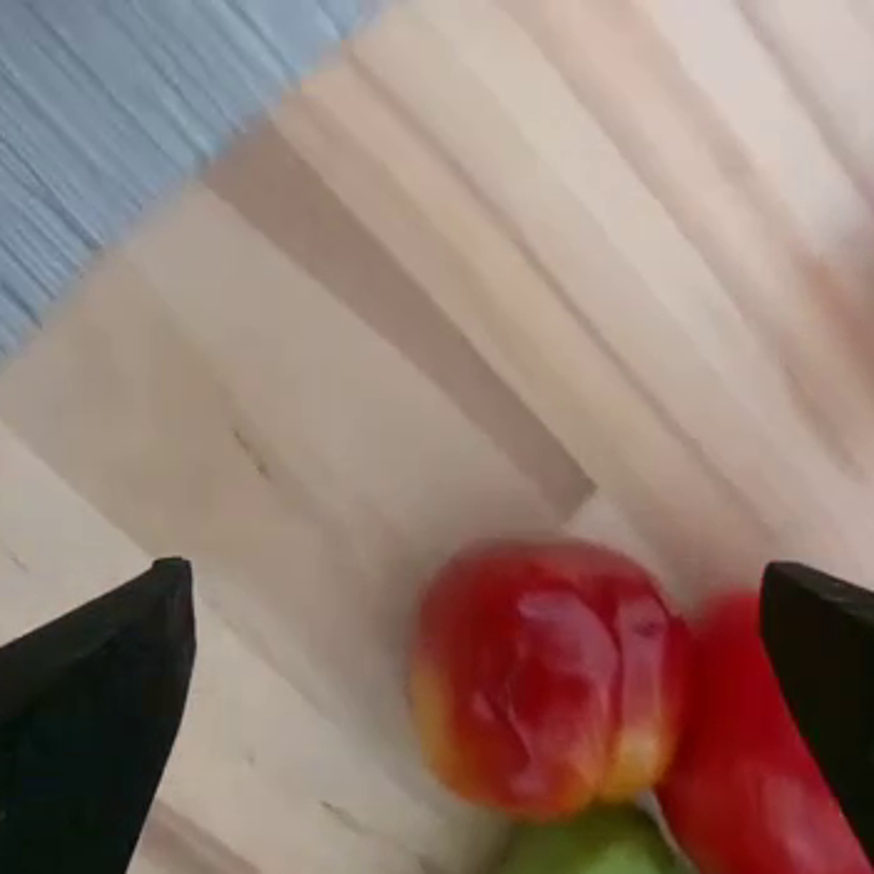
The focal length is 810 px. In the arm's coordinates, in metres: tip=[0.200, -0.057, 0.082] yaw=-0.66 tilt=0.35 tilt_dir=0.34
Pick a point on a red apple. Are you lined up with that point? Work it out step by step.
Red apple: at (551, 688)
Where the gripper would land: (386, 501)
Error right in the picture ≈ 0.025 m
Error up in the picture ≈ -0.032 m
Picture right, in the arm's axes = (cos(yaw), sin(yaw)) = (cos(-0.66), sin(-0.66)) = (0.790, -0.613)
Picture up, in the arm's axes = (-sin(yaw), cos(yaw)) = (0.613, 0.790)
Move = error right * picture right + error up * picture up = 0.025 * (0.790, -0.613) + (-0.032) * (0.613, 0.790) = (0.000, -0.041) m
Goal = tip + move = (0.200, -0.057) + (0.000, -0.041) = (0.200, -0.098) m
Length of the move = sqrt(0.000^2 + (-0.041)^2) = 0.041 m
Lined up (within 0.02 m)? 0.041 >= 0.02, so no
